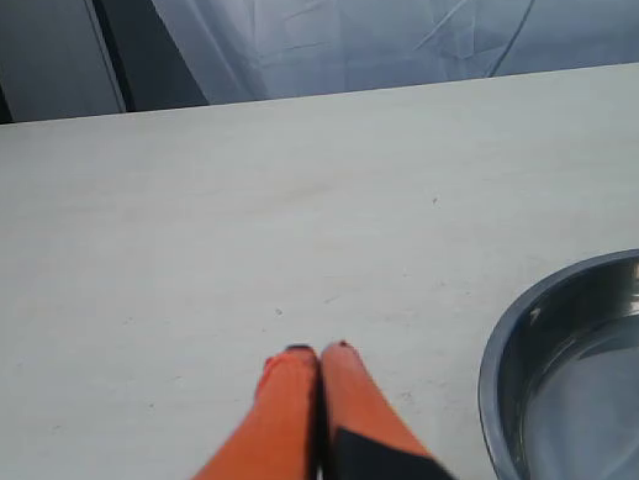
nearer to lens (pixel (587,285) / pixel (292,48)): Pixel (587,285)
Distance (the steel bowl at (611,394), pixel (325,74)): 24.1 inches
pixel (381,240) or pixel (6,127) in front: Pixel (381,240)
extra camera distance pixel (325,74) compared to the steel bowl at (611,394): 20.0 inches
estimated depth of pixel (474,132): 23.5 inches
